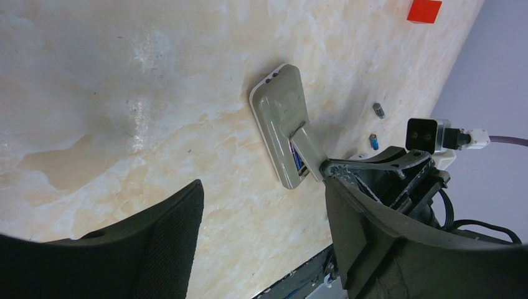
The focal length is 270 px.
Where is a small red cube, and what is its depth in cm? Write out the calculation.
Pixel: (422, 18)
Opposite edges: (410, 11), (438, 11)
Apparent span = 438 - 410 = 28 px
True span ≈ 3.3 cm
Distance = focal length × true span / apparent span = 270 × 3.3 / 28 = 31.8 cm
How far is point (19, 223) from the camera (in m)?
0.134
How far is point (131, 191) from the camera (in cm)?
17.1
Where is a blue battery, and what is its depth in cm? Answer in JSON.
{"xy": [373, 138], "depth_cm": 44.0}
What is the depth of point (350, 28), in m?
0.271
